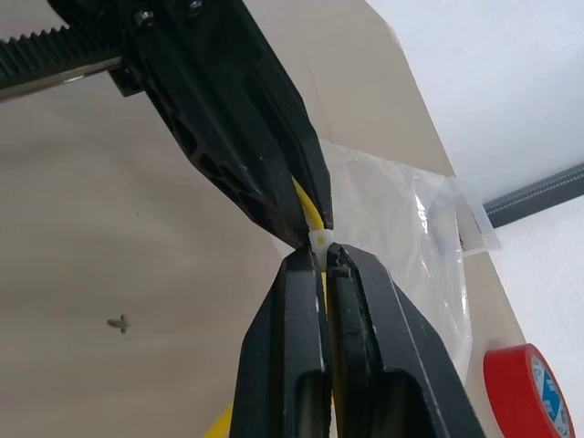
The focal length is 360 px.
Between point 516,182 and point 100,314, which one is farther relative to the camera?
point 516,182

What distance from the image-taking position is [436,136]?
2.240 feet

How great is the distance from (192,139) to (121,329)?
3.48 inches

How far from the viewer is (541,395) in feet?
1.284

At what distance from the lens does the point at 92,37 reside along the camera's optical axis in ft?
0.334

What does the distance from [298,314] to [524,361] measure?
1.393 feet

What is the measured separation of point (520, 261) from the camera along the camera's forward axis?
749 millimetres

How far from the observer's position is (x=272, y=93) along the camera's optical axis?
100 mm

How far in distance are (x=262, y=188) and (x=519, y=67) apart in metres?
0.911

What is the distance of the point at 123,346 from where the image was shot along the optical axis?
139 mm

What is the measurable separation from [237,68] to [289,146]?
25mm

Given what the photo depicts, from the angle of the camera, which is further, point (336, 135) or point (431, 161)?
point (431, 161)

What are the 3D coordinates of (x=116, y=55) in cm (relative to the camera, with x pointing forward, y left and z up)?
(10.5, 5.1, 4.9)

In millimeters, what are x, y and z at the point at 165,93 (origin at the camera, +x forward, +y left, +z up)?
(94, 32, 33)

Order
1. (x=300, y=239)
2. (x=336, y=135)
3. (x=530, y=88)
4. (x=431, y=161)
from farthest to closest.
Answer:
(x=530, y=88), (x=431, y=161), (x=336, y=135), (x=300, y=239)

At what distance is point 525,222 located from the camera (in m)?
0.761

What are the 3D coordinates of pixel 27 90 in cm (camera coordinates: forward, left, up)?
(9.8, 7.2, 3.6)

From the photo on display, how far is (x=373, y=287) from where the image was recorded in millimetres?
71

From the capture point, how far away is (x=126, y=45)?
10.0 cm

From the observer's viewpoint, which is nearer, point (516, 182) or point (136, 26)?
point (136, 26)

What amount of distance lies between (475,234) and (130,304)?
478 millimetres

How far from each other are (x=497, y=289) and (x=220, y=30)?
591 mm

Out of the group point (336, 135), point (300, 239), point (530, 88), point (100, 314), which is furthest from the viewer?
point (530, 88)
